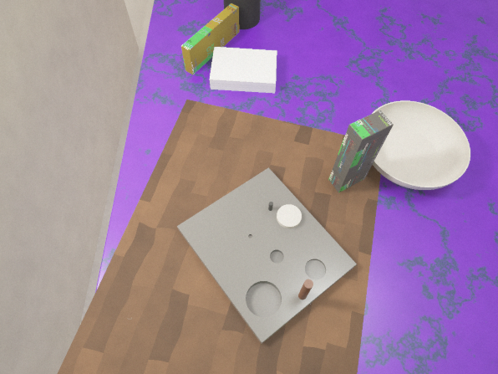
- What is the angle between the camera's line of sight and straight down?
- About 30 degrees
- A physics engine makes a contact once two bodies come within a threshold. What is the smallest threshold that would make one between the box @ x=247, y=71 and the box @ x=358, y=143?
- About 0.204 m
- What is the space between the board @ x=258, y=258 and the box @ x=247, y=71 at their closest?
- About 0.173 m
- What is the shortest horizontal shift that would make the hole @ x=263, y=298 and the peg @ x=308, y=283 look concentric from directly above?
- About 0.053 m
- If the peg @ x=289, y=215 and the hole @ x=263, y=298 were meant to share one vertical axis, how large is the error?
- About 0.127 m
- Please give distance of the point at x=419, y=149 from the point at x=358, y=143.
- About 0.213 m
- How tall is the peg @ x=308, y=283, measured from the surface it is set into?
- About 0.059 m
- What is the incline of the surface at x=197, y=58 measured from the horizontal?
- About 90 degrees
